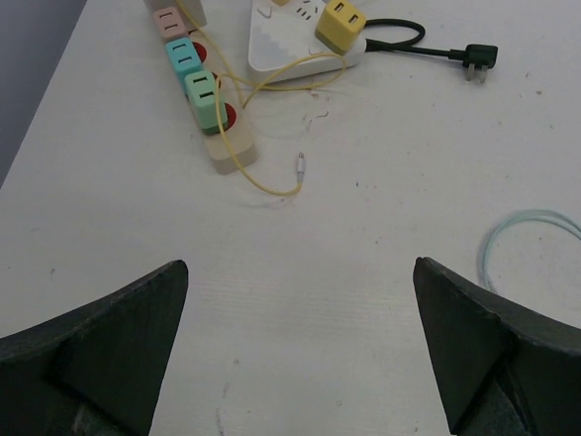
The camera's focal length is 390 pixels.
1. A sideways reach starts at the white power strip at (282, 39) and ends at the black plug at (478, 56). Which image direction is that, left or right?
right
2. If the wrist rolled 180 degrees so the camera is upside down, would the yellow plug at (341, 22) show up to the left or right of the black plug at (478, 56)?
right
